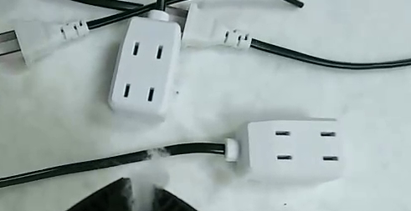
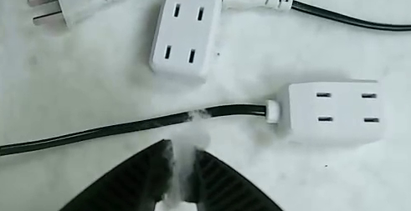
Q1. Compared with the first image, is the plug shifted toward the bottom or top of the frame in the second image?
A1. top

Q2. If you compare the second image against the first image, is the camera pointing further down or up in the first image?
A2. up

